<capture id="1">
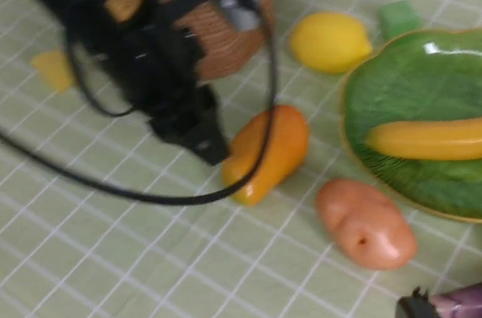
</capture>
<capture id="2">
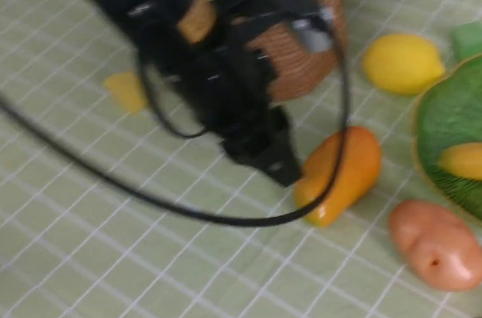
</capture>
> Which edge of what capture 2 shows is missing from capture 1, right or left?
left
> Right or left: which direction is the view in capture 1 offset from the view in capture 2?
right
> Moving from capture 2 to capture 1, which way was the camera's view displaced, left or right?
right
